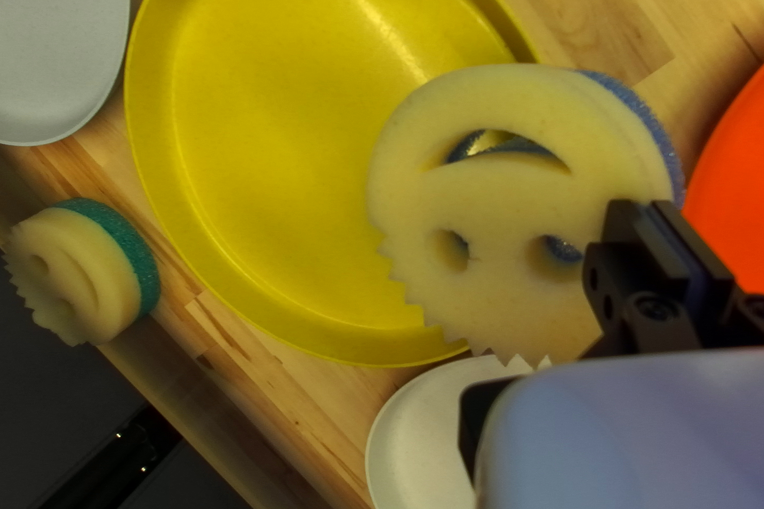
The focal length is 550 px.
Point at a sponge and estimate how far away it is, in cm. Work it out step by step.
Pixel: (80, 260)
Edges: (47, 208), (119, 332)
Size in the image = √((119 − 47)² + (332 − 208)²) = 143 px
Actual size ≈ 9.4 cm
Distance = focal length × actual size / size in the image = 550 × 9.4 / 143 = 36.2 cm
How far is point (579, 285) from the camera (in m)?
0.17
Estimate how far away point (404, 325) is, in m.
0.34
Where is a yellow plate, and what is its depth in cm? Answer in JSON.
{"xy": [286, 42], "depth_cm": 28.8}
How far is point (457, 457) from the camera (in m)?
0.38
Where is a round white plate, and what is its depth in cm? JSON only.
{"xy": [28, 11], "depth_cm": 33.2}
